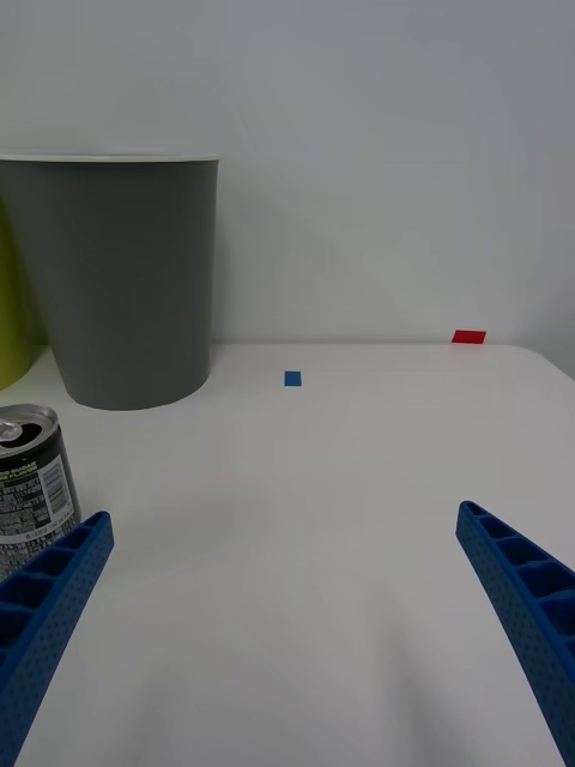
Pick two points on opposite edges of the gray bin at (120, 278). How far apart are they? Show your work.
True size: about 16.2 cm
Opposite edges: (32, 283), (211, 283)
Apparent size = 211 - 32 = 179 px
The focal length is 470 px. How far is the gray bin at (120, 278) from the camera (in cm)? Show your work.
Depth = focal length * true size / apparent size = 470 * 16.2 / 179 = 42.5 cm
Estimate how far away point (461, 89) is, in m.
0.496
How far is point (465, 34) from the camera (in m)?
0.472
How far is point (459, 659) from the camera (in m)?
0.246
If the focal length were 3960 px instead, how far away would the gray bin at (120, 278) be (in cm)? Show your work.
Depth = focal length * true size / apparent size = 3960 * 16.2 / 179 = 358.4 cm
